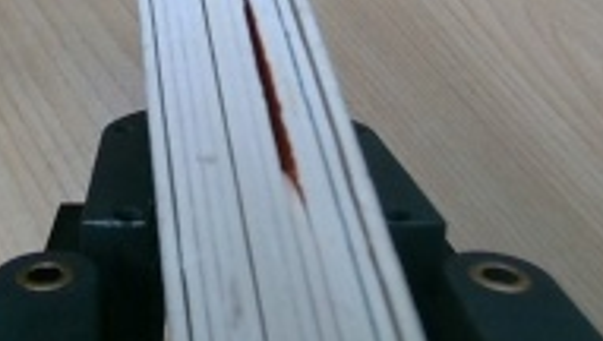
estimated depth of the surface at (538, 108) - 224 mm
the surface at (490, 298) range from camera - 76 mm
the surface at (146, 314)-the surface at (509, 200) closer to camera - The surface at (146, 314)
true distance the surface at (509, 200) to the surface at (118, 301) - 148 mm
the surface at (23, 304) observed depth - 66 mm
